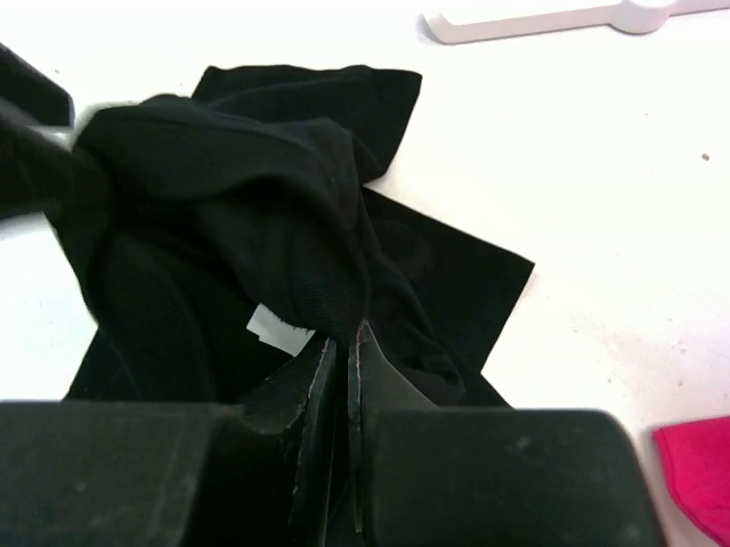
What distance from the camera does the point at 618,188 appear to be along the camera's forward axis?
341 mm

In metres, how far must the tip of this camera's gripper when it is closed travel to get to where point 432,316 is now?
0.17

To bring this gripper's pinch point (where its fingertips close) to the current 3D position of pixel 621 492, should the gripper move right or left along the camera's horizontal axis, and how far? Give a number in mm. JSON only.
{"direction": "right", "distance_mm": 24}

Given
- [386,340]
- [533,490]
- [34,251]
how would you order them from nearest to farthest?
[533,490], [386,340], [34,251]

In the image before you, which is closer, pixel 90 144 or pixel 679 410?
pixel 90 144

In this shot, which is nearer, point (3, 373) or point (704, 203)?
point (3, 373)

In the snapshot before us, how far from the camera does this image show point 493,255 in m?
0.32

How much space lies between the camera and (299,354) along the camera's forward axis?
107mm

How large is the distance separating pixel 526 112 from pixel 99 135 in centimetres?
32.0

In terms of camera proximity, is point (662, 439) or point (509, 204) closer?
point (662, 439)

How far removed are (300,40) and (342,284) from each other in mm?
325

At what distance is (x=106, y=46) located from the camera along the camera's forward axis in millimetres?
375

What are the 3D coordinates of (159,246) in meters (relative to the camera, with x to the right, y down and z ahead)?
(-0.071, -0.011, 0.152)

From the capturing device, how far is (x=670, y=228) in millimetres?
332

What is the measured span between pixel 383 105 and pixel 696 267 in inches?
10.40

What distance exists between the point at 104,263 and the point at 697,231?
385 mm

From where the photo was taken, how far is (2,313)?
1.033 feet

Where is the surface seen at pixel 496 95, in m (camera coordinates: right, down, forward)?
(0.107, -0.151, 0.363)

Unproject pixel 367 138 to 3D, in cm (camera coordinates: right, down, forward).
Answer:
(0.2, -10.9, 34.4)

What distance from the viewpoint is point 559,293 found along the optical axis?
12.57 inches

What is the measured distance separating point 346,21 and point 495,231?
8.86 inches

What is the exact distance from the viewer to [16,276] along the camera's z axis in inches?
12.67

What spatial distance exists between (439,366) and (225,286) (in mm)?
159

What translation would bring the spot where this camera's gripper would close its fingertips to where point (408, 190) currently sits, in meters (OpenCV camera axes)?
(0.039, -0.085, 0.191)

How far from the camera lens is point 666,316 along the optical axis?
31.5 cm

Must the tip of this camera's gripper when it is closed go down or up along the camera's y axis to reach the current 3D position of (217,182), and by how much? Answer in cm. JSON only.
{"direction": "up", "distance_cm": 4.6}

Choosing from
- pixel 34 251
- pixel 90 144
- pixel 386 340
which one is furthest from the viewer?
pixel 34 251
